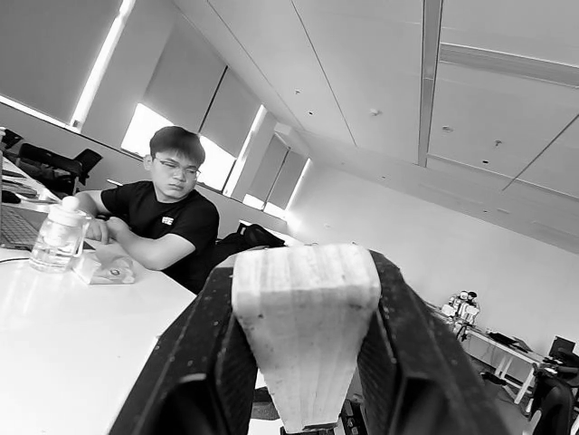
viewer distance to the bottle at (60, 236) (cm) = 65.3
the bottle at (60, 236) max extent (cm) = 18.5
